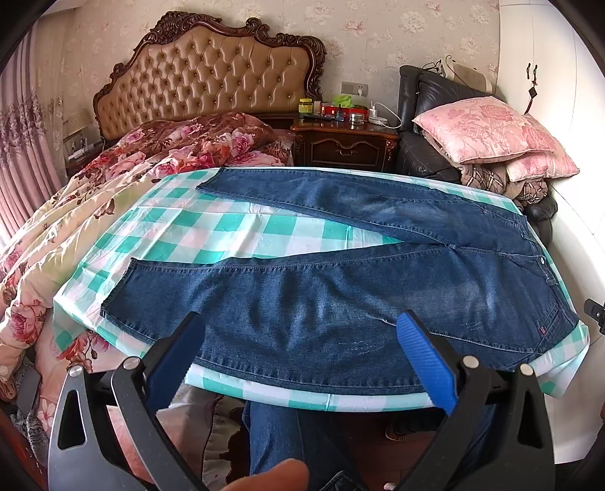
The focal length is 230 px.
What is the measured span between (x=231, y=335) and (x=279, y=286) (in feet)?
0.350

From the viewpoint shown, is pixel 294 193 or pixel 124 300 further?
pixel 294 193

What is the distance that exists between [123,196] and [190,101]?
3.891 ft

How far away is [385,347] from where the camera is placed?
280 millimetres

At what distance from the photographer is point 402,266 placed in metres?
0.379

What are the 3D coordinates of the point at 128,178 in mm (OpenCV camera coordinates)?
(-820, -336, 850)

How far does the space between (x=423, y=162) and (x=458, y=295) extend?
685 millimetres

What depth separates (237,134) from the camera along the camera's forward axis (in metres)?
1.078

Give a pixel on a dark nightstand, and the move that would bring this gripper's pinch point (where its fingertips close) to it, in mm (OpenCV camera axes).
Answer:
[344,144], offset (221, -592, 1018)

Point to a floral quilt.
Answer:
(76,212)

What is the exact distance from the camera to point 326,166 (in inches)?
48.86

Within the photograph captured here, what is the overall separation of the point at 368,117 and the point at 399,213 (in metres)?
1.068

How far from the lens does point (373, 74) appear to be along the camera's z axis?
3.899 ft

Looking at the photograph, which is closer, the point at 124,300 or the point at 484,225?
the point at 124,300

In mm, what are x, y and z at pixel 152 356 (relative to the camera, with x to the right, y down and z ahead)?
(-58, 41, 71)

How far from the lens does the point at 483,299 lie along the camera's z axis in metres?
0.309

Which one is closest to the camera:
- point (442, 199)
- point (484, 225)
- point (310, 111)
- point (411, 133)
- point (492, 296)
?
point (492, 296)

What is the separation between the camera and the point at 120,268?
1.295 feet

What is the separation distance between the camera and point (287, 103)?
4.404 ft
